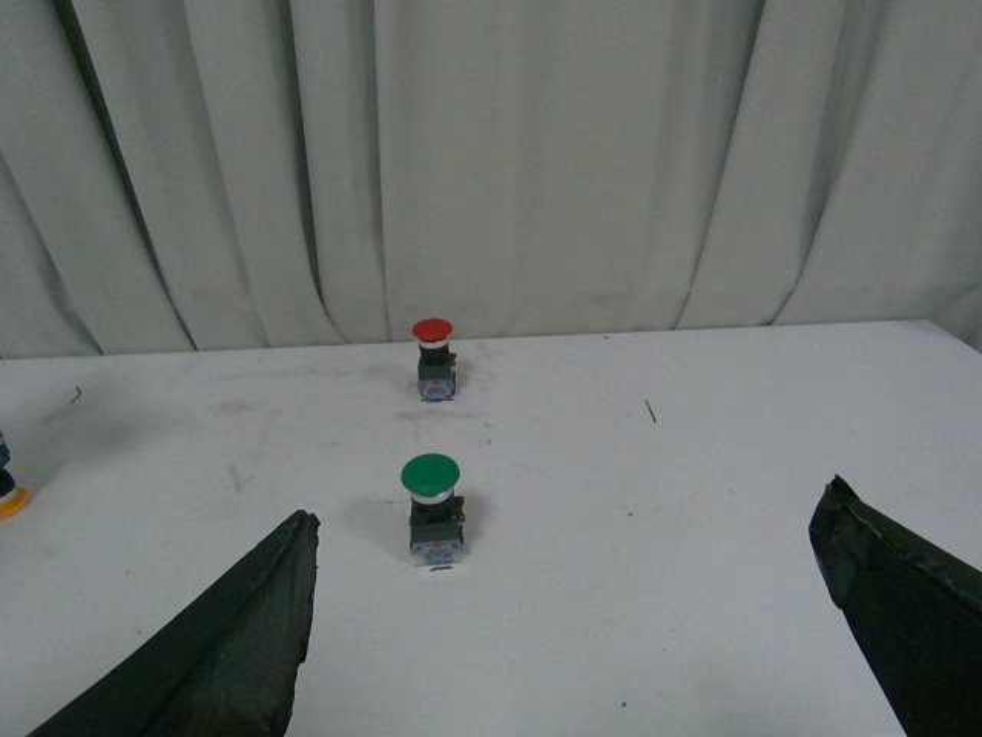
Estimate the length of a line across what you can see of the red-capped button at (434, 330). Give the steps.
Real size ~ 3.6 cm
Opposite edges: (413, 330), (451, 330)
Size in pixels = 451 - 413 = 38 px
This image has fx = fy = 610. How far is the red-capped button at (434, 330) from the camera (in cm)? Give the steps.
Distance = focal length * real size / size in pixels = 610 * 3.6 / 38 = 57.8 cm
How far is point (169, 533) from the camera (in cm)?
46.1
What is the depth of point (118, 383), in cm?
65.5
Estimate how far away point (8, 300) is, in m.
0.659
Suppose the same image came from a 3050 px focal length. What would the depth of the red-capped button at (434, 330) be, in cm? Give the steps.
Distance = focal length * real size / size in pixels = 3050 * 3.6 / 38 = 288.9 cm
